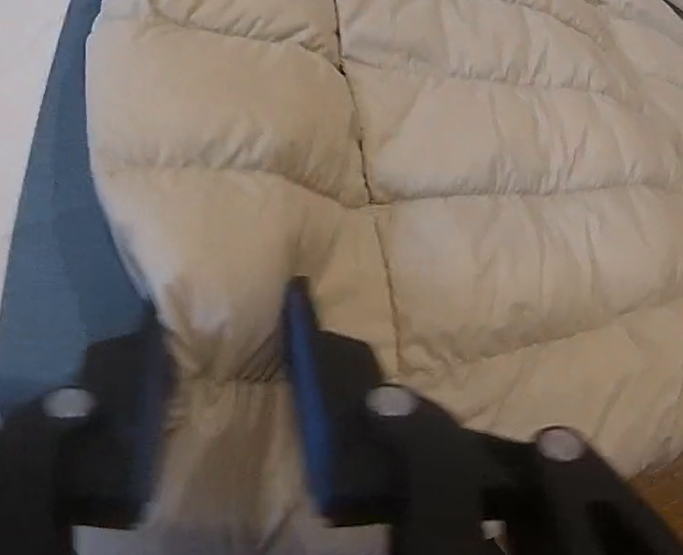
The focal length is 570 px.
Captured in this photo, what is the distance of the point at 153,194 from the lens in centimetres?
11.3

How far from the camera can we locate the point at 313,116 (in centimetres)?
14.2

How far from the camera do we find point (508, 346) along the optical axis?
0.150 meters

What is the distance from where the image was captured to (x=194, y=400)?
0.111 m

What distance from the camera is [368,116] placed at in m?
0.155

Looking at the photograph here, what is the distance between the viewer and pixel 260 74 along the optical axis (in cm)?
13.9

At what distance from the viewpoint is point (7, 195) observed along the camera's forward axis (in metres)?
0.118

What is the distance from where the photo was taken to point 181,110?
124mm

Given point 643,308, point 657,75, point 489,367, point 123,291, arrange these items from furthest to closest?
point 657,75
point 643,308
point 489,367
point 123,291

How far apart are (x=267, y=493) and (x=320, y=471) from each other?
43 millimetres

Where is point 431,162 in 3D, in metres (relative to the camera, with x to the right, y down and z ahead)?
(0.026, -0.031, 0.156)

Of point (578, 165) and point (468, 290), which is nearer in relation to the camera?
point (468, 290)

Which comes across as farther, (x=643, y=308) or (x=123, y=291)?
(x=643, y=308)

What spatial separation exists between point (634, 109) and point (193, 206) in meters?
0.212

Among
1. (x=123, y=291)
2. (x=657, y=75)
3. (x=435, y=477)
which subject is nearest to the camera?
(x=435, y=477)

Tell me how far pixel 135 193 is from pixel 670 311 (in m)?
0.176

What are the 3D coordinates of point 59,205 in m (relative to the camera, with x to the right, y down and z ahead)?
(-0.068, -0.016, 0.124)

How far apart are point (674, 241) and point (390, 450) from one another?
167mm

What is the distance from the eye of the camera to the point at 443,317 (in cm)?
14.2

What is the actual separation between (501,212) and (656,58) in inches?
8.55

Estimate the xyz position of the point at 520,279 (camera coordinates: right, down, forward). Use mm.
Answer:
(50, 2, 153)

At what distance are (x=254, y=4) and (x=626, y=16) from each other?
10.15 inches

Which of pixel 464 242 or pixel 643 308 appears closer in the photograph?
pixel 464 242
